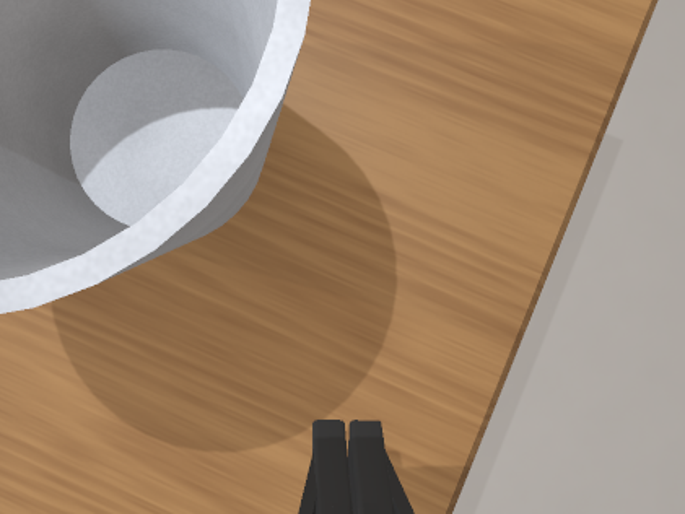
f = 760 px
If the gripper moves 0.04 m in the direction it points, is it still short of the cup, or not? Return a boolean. true
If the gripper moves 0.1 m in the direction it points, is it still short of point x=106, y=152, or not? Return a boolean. false
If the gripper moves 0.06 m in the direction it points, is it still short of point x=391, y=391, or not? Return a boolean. false
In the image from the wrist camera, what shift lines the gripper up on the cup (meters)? 0.06 m to the left; 0.04 m up
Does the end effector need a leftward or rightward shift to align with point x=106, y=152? left
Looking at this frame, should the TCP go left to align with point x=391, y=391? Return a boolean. false
